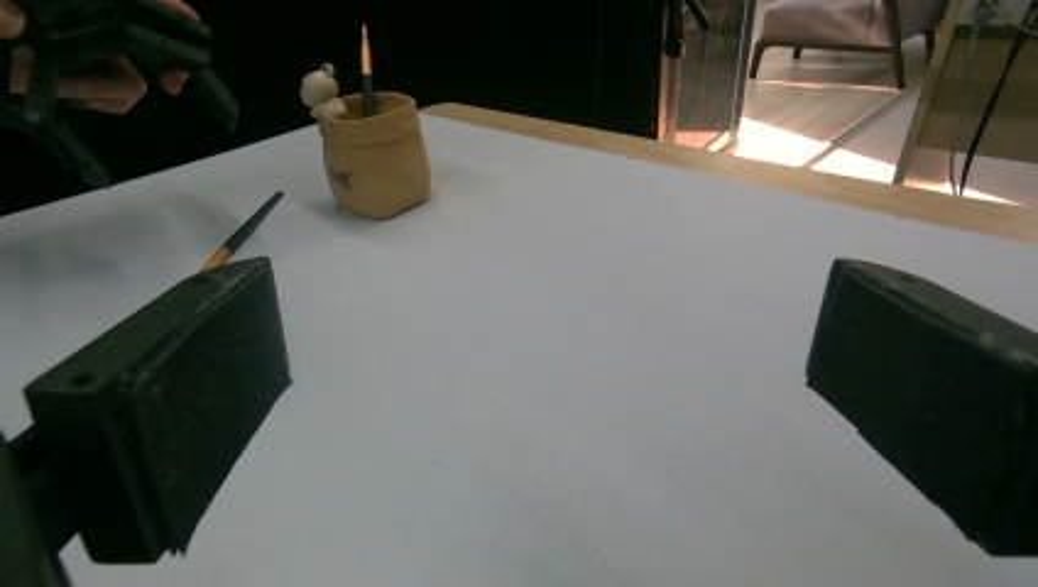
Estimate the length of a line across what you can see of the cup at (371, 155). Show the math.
True size: about 7.2 cm
Endpoints: (327, 166), (422, 144)
Size in pixels = sqrt((422 - 327)^2 + (166 - 144)^2) = 98 px
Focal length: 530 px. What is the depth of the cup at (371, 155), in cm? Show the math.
Depth = focal length * true size / size in pixels = 530 * 7.2 / 98 = 38.9 cm
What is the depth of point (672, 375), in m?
0.232
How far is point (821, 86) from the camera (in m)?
2.883
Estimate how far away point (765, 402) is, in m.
0.212
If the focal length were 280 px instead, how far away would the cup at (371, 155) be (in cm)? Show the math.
Depth = focal length * true size / size in pixels = 280 * 7.2 / 98 = 20.6 cm
